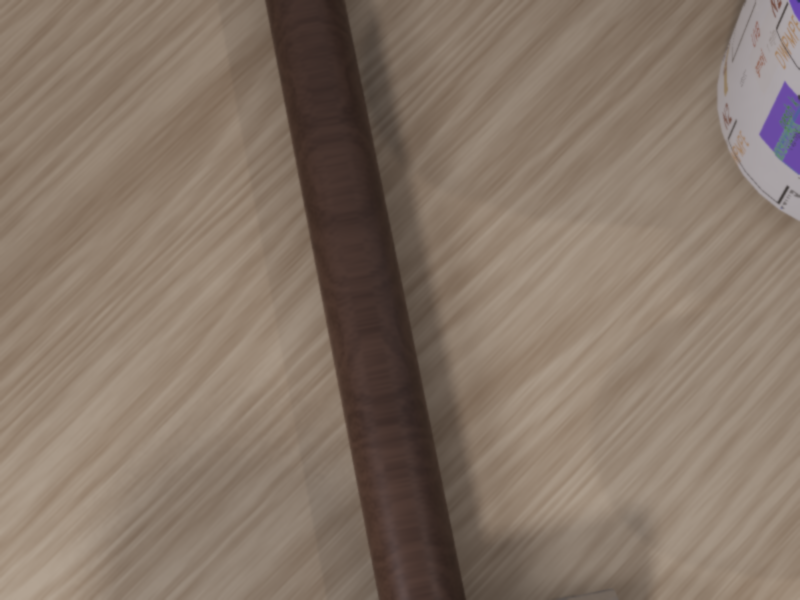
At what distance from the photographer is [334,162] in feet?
1.82

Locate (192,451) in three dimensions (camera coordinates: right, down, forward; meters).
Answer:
(-0.064, 0.046, 0.558)

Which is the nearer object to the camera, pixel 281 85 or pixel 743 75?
pixel 743 75

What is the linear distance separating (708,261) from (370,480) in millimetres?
129

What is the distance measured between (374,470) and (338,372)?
3.3 centimetres

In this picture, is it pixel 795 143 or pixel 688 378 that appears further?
pixel 688 378

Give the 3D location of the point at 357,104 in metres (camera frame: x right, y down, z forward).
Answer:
(-0.013, -0.061, 0.563)

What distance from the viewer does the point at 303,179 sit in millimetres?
559

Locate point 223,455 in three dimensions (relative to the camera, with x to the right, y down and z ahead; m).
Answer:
(-0.054, 0.048, 0.557)

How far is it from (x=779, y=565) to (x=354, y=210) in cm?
16.6

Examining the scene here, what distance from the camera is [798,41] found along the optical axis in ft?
1.55

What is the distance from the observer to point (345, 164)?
553 mm

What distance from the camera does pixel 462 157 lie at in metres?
0.58

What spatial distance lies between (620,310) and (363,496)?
0.10 metres

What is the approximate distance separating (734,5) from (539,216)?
96mm

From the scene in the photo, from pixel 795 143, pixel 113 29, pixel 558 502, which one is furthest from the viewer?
pixel 113 29

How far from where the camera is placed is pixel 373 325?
54.0cm

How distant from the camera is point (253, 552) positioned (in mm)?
550

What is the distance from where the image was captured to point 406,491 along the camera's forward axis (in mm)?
528

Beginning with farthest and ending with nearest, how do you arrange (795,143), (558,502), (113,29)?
(113,29)
(558,502)
(795,143)

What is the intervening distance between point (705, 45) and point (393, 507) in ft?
0.60

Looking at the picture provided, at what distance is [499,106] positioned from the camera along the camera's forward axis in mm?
584
